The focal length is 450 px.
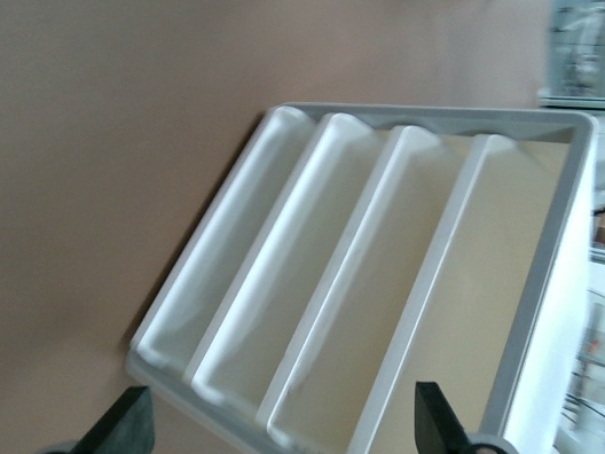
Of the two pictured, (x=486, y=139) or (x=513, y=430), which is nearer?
(x=513, y=430)

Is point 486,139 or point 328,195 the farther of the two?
point 328,195

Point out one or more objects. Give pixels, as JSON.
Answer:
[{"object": "drawer", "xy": [517, 312]}]

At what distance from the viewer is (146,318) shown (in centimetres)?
36.9

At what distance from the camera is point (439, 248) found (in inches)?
11.39

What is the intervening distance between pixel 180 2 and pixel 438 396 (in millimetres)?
345

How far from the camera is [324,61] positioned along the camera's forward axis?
506 millimetres

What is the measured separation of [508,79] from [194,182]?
0.95m

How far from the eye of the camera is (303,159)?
380 millimetres

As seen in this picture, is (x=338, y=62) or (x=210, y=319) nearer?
(x=210, y=319)

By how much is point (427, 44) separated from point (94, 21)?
542 mm

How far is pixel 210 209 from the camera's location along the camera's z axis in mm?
400

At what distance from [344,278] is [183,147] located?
0.584ft

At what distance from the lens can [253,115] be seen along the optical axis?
0.44 metres

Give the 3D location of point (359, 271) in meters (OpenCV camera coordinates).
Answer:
(0.043, 0.033, 0.333)

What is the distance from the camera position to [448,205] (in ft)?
1.00

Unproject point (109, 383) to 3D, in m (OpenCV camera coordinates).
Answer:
(-0.158, 0.128, 0.367)

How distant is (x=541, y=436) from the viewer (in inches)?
12.92
